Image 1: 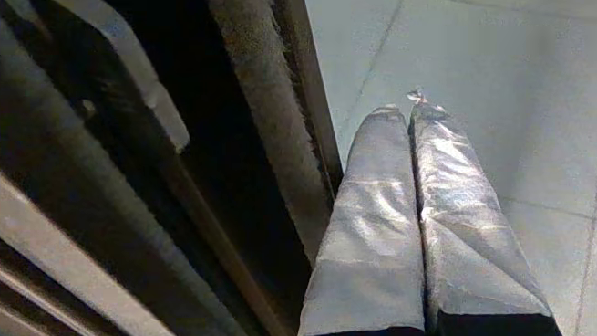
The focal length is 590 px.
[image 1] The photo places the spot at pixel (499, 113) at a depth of 4.5ft.
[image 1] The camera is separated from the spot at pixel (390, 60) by 4.9ft.
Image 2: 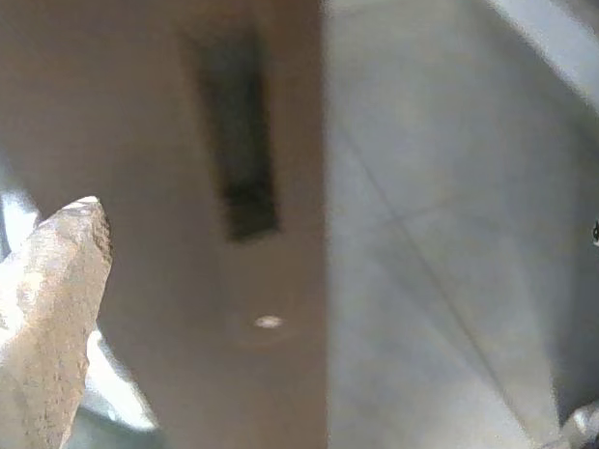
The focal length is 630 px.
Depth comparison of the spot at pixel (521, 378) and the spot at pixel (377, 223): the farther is the spot at pixel (377, 223).
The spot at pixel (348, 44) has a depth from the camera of 6.2ft.
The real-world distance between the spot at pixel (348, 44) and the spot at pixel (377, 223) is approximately 2.2ft.
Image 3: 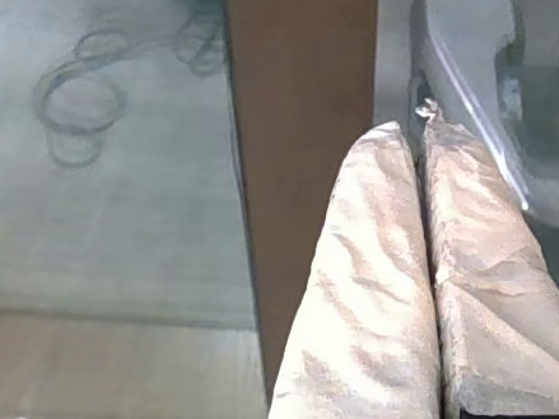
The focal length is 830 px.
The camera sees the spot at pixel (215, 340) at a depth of 2.8ft.
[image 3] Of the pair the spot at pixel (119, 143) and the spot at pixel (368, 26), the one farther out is the spot at pixel (119, 143).
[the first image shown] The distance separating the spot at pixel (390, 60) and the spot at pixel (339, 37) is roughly 0.5ft.
